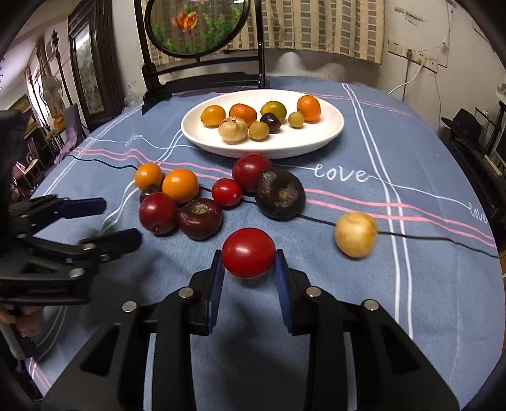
### Let's figure out how wide the red tomato at pixel x=248, y=253 is. In millimetres, please.
33 millimetres

### Which is further into the scene, the white plate or the red tomato at pixel x=248, y=253?
the white plate

### In this picture, how far from the camera is the pale yellow round fruit at pixel x=355, y=231? In millimetres, please.
129 millimetres

